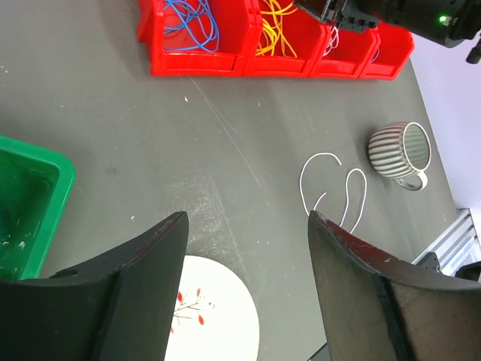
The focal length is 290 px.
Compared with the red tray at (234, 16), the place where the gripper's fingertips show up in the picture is lower.
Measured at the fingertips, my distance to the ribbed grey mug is 17 inches.
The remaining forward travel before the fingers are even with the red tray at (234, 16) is 12 inches.
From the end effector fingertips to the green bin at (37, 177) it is 9 inches.
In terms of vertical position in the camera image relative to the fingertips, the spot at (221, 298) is further down.
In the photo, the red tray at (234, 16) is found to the left of the gripper.
